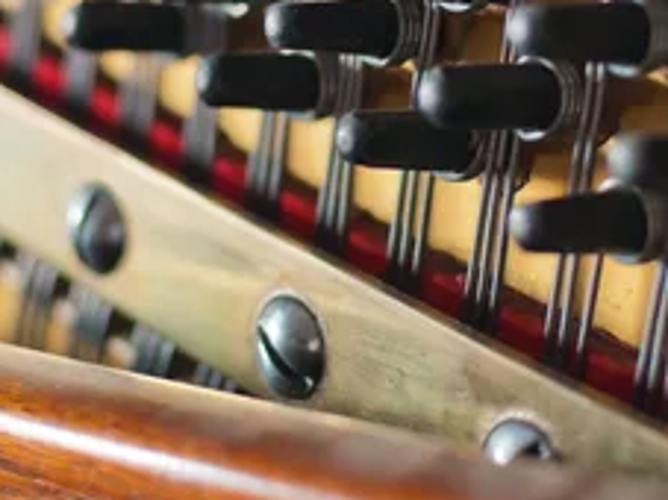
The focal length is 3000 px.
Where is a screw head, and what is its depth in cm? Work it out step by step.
Location: (289, 348)
Edge pixels: (281, 295), (298, 398)
Span in pixels = sqrt((298 - 281)**2 + (398 - 295)**2) = 104 px
Physical span ~ 1.3 cm
Depth = focal length * physical span / span in pixels = 3000 * 1.3 / 104 = 37.5 cm
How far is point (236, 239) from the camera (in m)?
0.383
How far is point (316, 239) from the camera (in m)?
0.386
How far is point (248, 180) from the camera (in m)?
0.397
